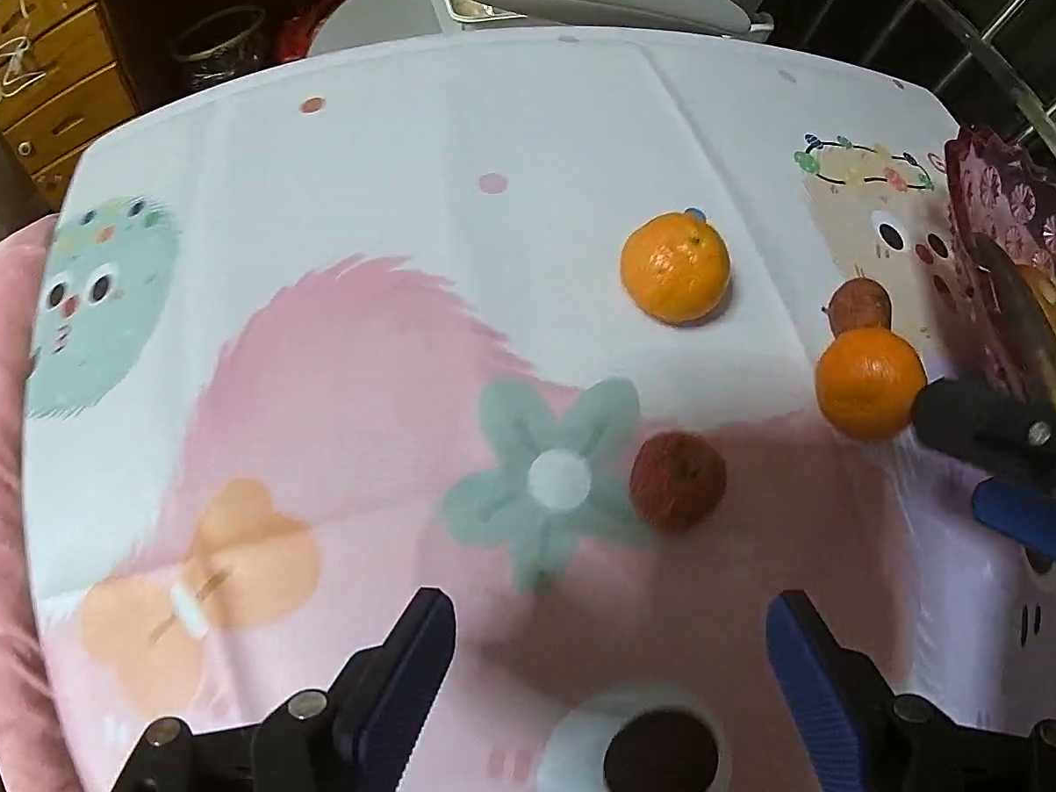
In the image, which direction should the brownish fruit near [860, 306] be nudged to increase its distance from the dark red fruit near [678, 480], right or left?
right
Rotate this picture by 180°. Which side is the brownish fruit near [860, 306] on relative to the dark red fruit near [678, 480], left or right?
left
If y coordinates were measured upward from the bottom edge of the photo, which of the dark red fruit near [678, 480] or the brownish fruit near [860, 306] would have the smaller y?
the dark red fruit
